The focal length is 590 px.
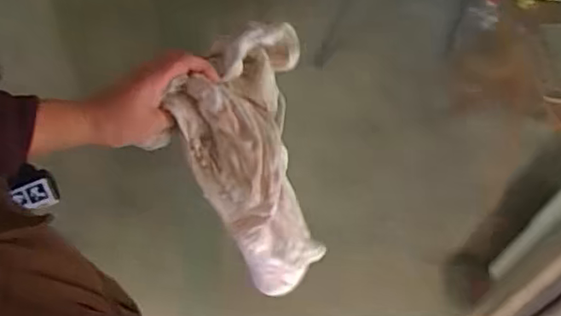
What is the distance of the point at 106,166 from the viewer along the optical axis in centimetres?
163.2

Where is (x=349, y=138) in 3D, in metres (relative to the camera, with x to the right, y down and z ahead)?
(0.210, -0.059, 1.814)

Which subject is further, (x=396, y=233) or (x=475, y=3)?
(x=475, y=3)

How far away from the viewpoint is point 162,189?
1634 millimetres

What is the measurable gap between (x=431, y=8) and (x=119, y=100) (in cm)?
153.7

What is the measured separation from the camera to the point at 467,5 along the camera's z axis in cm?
184.6

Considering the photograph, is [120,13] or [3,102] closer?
[3,102]

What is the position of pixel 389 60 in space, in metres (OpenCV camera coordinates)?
(0.348, -0.313, 1.897)

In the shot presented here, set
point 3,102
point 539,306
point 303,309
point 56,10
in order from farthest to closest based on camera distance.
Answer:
1. point 56,10
2. point 303,309
3. point 539,306
4. point 3,102

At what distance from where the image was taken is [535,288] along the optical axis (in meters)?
1.27

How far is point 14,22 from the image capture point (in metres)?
2.10

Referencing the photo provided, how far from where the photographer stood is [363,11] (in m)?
1.93

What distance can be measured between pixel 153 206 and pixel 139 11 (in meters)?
0.88

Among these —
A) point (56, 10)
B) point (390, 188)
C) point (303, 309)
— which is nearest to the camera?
point (303, 309)

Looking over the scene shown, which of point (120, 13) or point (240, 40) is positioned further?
point (120, 13)

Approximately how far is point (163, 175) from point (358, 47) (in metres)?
0.77

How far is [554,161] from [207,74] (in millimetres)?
1142

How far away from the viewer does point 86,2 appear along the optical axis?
217.1cm

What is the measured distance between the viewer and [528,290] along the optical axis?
1.30m

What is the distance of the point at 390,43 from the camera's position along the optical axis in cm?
190.2

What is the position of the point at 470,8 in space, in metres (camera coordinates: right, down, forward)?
(0.593, -0.467, 1.850)

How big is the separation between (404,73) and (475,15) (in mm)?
282

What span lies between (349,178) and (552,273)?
678 mm
